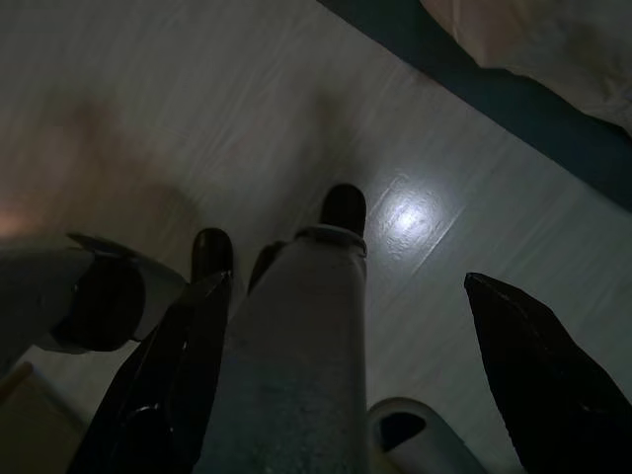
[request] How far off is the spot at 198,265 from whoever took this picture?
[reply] It's 64.6 centimeters away.
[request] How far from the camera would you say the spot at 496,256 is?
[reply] 60.9 centimeters or so.
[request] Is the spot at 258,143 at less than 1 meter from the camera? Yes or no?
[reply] yes
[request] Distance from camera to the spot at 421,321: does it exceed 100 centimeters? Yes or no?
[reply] no
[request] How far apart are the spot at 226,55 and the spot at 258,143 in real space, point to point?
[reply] Around 13.6 centimeters, point to point.
